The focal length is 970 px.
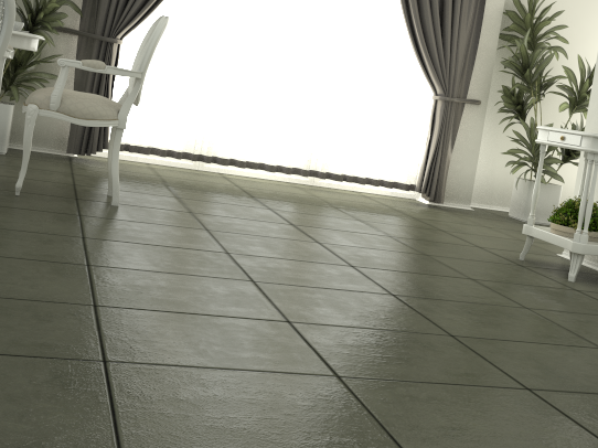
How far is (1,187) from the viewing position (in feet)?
17.7

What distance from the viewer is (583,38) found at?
8.95m

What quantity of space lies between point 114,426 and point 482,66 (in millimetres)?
6880

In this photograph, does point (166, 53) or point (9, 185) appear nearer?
point (9, 185)

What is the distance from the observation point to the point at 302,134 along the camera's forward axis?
320 inches

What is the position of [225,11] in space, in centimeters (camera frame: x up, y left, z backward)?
(170, 59, -780)

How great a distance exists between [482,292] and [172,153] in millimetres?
4069

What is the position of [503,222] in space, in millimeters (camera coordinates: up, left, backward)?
(9, -1678, -7910)

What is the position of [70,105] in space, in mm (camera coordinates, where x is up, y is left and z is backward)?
(620, 1181, -5163)

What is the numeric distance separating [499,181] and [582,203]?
153 inches

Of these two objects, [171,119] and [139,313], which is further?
[171,119]

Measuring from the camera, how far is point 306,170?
8.10m

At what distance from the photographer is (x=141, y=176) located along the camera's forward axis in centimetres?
709

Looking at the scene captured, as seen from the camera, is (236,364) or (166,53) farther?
(166,53)

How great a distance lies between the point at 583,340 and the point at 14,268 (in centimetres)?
206

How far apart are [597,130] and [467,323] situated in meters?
2.80

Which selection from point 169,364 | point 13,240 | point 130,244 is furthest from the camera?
point 130,244

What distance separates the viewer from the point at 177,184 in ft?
22.6

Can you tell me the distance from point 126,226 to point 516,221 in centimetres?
439

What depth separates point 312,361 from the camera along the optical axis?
111 inches

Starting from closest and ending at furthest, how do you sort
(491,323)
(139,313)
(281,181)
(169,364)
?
1. (169,364)
2. (139,313)
3. (491,323)
4. (281,181)

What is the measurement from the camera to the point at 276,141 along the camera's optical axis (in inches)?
314

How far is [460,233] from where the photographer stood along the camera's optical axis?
21.7ft
